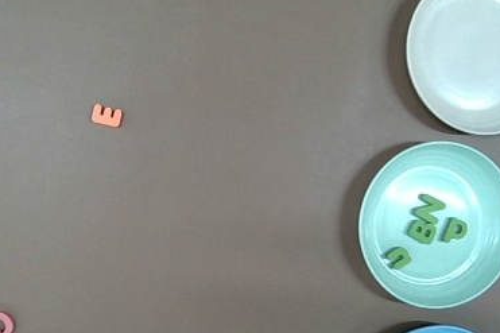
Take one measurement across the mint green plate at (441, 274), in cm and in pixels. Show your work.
Physical span ≈ 19.8 cm
Edge pixels: (438, 142), (438, 308)
Span in pixels = 308 − 142 = 166 px
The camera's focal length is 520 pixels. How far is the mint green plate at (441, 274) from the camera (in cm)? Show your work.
Depth = focal length × physical span ÷ span in pixels = 520 × 19.8 ÷ 166 = 62.0 cm
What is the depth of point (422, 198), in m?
0.63
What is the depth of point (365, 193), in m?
0.63
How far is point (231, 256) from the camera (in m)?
0.62
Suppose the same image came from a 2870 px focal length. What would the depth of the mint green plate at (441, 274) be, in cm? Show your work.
Depth = focal length × physical span ÷ span in pixels = 2870 × 19.8 ÷ 166 = 342.3 cm
